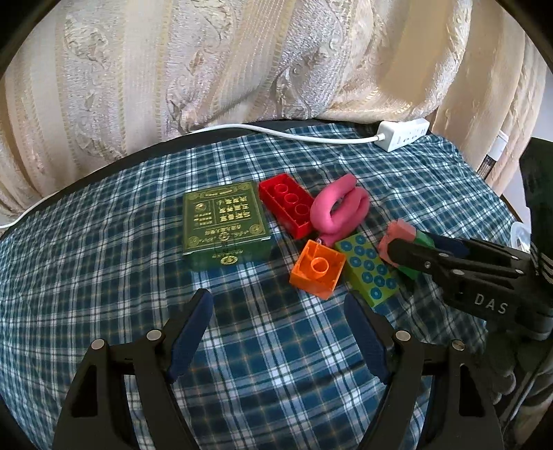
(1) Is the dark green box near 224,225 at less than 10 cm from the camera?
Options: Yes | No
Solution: No
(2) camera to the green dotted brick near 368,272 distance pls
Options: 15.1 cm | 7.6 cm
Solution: 15.1 cm
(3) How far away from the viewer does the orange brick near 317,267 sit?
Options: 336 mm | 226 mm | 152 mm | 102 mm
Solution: 152 mm
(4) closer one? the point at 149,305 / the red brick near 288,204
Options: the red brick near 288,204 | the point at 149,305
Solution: the point at 149,305
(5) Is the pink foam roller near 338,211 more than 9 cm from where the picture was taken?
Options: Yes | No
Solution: Yes
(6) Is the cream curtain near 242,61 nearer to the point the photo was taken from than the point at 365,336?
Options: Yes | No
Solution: No
